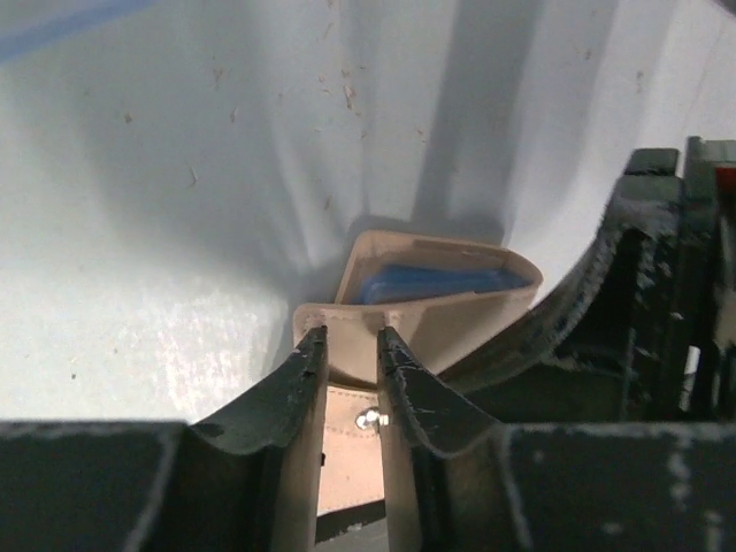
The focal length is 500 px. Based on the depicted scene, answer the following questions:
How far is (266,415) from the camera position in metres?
0.083

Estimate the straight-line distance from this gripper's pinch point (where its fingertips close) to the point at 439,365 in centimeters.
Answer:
3.8

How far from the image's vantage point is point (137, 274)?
12.6 centimetres

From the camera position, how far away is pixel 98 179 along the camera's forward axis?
10.9 centimetres

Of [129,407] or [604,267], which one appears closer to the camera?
[604,267]

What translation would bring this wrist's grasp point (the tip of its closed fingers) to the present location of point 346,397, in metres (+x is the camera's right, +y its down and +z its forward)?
(-0.002, 0.021, 0.015)

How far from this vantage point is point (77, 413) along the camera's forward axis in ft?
0.465

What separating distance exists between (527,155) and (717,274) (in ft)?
0.271

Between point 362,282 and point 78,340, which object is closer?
point 78,340

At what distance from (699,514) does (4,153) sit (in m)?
0.124

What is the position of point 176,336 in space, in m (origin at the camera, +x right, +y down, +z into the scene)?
(-0.055, 0.017, 0.141)

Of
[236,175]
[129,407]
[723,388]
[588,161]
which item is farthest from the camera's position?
[588,161]

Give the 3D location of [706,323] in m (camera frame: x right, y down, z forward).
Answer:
(0.062, 0.009, 0.091)

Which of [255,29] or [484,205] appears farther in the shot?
[484,205]

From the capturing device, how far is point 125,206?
115mm

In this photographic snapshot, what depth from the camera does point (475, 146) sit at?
14.8cm

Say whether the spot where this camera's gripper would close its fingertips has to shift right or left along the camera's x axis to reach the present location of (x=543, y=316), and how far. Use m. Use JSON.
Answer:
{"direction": "right", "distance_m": 0.049}

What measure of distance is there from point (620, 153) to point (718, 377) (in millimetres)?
107

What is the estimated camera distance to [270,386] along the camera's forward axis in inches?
3.84

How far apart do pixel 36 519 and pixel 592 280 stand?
9.5 centimetres

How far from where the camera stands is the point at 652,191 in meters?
0.096

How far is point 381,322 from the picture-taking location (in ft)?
0.505

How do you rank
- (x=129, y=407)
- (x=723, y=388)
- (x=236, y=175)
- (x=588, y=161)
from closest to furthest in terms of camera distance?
(x=723, y=388) < (x=236, y=175) < (x=129, y=407) < (x=588, y=161)

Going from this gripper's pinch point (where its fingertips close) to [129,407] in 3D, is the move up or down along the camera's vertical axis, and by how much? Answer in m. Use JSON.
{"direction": "down", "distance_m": 0.021}

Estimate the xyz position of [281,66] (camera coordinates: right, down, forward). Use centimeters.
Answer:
(-2.0, -4.8, 11.2)

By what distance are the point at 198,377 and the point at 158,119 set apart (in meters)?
0.081

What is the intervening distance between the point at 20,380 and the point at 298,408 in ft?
0.297
